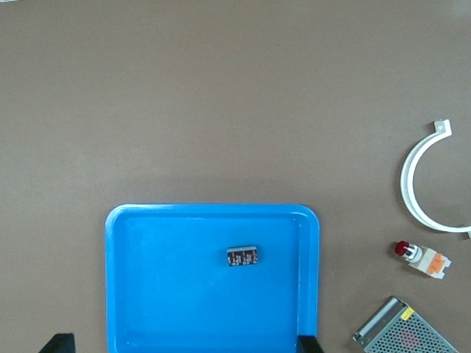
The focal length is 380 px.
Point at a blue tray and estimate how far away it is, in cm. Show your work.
Position in the image: (185, 309)
Endpoints: (106, 286), (317, 286)
Size in the image = 317 - 106 = 211 px
Physical size: about 33.3 cm
Distance = focal length * physical size / size in the image = 380 * 33.3 / 211 = 60.0 cm
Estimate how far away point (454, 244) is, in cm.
61.1
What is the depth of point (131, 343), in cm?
62.5
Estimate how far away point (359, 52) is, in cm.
59.3
